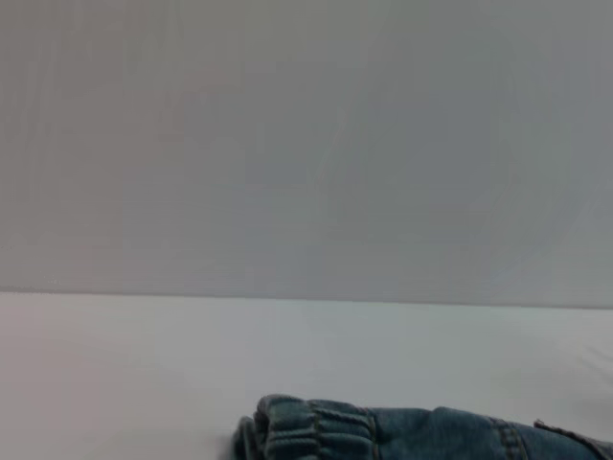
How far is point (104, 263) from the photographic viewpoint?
351 millimetres

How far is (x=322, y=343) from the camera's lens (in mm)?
383

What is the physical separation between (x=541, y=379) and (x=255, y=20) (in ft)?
1.036

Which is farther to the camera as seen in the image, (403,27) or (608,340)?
(608,340)

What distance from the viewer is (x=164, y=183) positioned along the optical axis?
344 millimetres

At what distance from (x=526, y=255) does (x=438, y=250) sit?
0.109 meters

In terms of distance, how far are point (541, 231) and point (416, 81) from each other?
0.221 metres

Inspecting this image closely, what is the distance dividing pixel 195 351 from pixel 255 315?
70mm

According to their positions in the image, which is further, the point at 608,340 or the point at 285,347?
the point at 608,340

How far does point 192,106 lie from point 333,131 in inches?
3.87

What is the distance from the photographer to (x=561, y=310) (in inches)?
23.72

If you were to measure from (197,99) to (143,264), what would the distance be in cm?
10.8

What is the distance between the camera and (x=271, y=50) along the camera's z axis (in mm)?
337

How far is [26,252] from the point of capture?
1.070 ft

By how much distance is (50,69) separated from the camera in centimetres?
28.9

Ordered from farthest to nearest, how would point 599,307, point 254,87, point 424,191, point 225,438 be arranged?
1. point 599,307
2. point 424,191
3. point 254,87
4. point 225,438

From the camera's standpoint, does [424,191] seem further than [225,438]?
Yes

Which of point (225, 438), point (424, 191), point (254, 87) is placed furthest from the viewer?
point (424, 191)

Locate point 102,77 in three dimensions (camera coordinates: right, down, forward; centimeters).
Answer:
(-10.1, -8.0, 30.2)

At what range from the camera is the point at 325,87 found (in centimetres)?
36.5

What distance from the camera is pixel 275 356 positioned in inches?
13.82

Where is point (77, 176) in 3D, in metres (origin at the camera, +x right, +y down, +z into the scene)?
(-0.121, -0.030, 0.319)

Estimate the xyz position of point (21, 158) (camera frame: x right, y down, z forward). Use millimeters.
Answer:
(-143, -38, 302)
